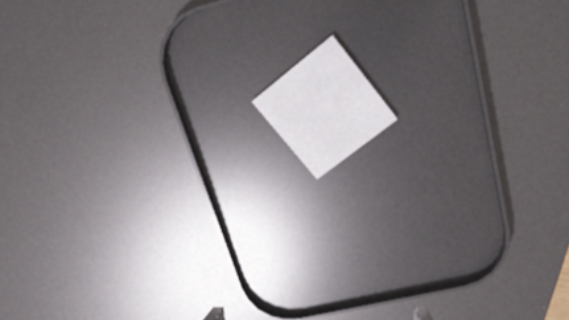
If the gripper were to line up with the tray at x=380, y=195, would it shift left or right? I'd say right.
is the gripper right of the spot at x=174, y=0 yes
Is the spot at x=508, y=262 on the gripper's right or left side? Easy: right.
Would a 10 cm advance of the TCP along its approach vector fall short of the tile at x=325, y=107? yes
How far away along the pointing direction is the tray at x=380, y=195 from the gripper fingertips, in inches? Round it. 10 in along the approach axis.
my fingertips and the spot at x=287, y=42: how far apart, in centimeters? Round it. 26 cm away.
